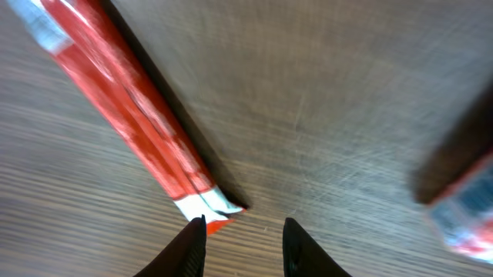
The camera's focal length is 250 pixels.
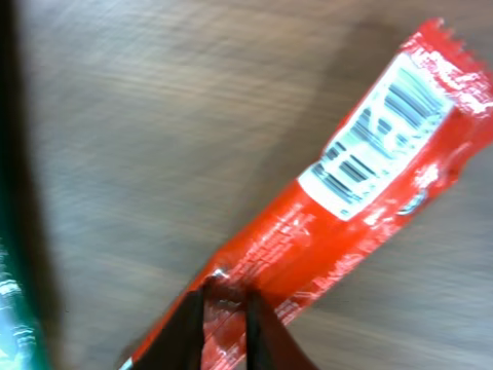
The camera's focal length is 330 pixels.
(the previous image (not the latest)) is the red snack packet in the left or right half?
left
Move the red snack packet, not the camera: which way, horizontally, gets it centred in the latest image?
left
